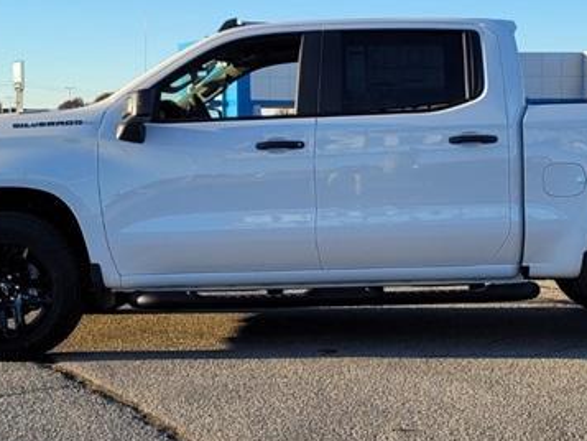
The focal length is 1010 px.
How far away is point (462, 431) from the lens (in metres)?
4.77

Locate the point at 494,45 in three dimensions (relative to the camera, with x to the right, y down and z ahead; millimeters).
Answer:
(1280, -1119, 6378)

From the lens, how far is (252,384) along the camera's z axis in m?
5.76

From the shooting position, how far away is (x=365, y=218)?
20.4 ft

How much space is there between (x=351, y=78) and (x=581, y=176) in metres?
1.57

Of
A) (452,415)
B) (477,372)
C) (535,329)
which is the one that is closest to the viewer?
(452,415)

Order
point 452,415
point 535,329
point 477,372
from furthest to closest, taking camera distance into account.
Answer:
point 535,329, point 477,372, point 452,415

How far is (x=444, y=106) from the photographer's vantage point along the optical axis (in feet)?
20.6

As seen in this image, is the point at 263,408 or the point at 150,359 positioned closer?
the point at 263,408

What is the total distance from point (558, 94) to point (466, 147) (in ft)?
167

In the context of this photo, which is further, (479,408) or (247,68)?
(247,68)

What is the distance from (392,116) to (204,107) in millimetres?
1259

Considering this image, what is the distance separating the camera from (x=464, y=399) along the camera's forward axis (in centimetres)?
536

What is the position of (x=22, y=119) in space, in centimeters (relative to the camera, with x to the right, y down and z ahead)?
(-169, -63, 645)

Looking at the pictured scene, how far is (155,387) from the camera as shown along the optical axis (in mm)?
5763

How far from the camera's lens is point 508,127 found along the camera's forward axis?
6190mm

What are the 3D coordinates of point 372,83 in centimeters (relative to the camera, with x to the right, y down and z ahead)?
(50, -87, 638)

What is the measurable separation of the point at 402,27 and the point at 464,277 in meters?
1.65

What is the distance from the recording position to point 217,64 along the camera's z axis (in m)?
6.63

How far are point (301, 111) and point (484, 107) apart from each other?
1141 mm

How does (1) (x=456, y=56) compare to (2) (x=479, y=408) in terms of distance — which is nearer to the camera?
(2) (x=479, y=408)

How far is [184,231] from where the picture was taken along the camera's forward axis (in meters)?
6.28

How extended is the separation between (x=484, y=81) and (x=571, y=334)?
201cm
